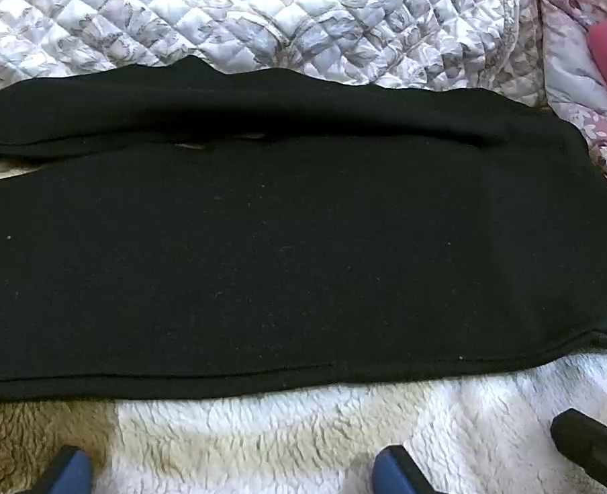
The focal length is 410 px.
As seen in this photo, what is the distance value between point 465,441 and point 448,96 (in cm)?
39.4

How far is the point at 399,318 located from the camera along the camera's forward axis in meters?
0.15

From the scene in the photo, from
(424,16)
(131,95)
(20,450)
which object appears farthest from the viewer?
(424,16)

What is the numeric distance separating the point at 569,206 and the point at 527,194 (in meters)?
0.04

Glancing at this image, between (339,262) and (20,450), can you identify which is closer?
(20,450)

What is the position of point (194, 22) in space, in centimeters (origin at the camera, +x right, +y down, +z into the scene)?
(-9.6, -23.4, 36.7)

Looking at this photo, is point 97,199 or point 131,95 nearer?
point 97,199

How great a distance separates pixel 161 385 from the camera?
11.5cm

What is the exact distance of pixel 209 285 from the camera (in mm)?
150

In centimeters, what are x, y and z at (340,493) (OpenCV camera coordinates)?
(1.3, 6.8, 10.1)

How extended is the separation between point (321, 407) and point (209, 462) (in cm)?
3.9

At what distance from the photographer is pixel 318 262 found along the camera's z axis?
0.552ft

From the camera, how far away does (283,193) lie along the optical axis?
0.21 metres

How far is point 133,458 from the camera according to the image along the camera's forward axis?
0.10 metres

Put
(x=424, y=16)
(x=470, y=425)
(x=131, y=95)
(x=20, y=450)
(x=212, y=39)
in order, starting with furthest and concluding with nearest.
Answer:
(x=424, y=16) > (x=212, y=39) > (x=131, y=95) > (x=470, y=425) > (x=20, y=450)

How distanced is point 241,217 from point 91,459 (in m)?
0.12

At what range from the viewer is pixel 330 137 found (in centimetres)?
27.7

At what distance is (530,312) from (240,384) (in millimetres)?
133

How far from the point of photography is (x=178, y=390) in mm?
115

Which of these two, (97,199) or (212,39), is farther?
(212,39)

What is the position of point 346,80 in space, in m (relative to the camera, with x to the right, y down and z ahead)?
(0.055, -0.197, 0.458)

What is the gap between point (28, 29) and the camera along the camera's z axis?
31.3cm
